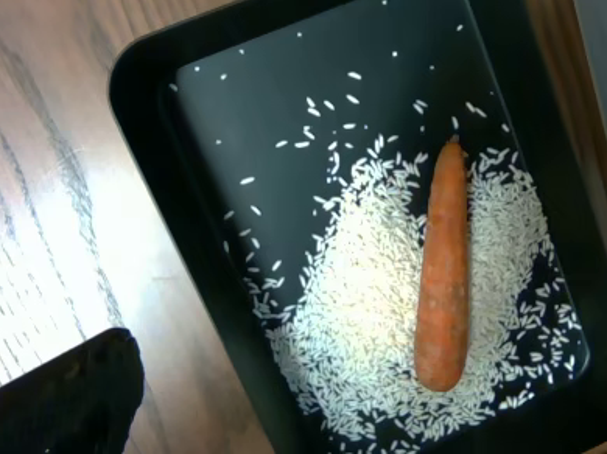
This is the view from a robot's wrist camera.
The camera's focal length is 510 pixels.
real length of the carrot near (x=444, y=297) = 128 millimetres
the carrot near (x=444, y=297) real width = 22 millimetres
